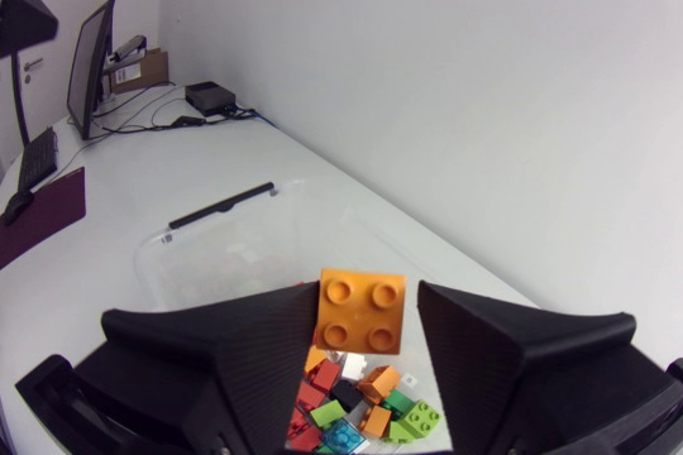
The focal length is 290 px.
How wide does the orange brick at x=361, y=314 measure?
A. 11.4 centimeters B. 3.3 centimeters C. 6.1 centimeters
B.
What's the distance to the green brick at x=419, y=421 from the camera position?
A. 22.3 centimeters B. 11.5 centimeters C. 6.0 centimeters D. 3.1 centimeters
A.
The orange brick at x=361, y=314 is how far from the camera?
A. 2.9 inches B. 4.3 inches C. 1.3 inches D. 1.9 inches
B.
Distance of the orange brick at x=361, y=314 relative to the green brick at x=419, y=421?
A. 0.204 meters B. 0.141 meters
A.
